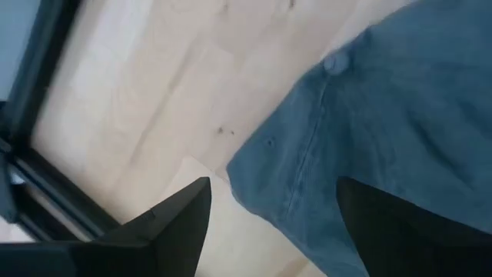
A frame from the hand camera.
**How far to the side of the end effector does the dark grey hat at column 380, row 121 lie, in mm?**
66 mm right, roughly.

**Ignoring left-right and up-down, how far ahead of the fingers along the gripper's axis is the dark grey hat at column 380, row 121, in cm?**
Close to 4.2 cm.

